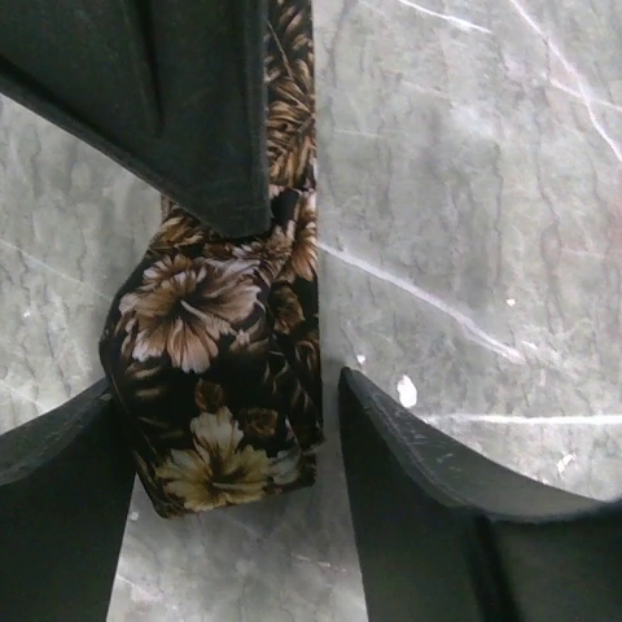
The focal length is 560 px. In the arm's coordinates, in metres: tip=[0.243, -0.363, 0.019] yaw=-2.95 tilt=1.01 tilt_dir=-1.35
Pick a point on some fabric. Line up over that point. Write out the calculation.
Fabric: pixel (211, 333)
Going straight down, the gripper lands at: (242, 380)
Error right in the image ≈ -0.002 m
Error up in the image ≈ 0.009 m
Image right, in the arm's axes = (cos(yaw), sin(yaw)) = (cos(-2.95), sin(-2.95)) = (-0.982, -0.190)
Image up, in the arm's axes = (-sin(yaw), cos(yaw)) = (0.190, -0.982)
Move = error right * image right + error up * image up = -0.002 * (-0.982, -0.190) + 0.009 * (0.190, -0.982) = (0.004, -0.008) m
Target = tip + move = (0.243, -0.363) + (0.004, -0.008) = (0.247, -0.371) m
Distance to move = sqrt(0.004^2 + (-0.008)^2) = 0.009 m
Already lined up (within 0.02 m)? 0.009 < 0.02, so yes
